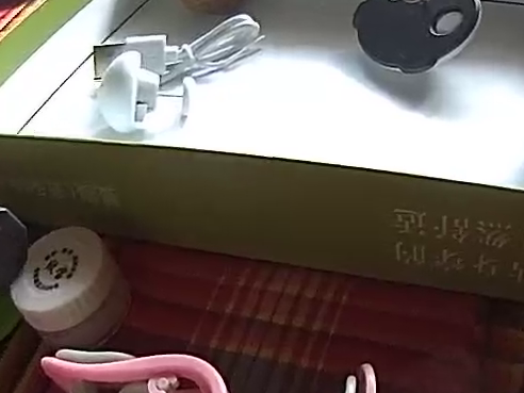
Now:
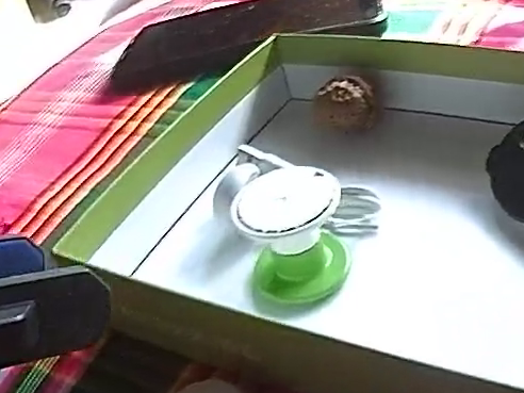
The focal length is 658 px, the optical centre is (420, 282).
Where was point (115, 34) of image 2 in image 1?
out of view
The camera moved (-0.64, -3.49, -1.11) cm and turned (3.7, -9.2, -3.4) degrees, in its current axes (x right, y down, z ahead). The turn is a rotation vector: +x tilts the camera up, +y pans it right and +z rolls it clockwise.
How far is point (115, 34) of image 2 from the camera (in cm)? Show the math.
Same point in image 1: out of view, so can't triangulate
Depth ≈ 40.7 cm
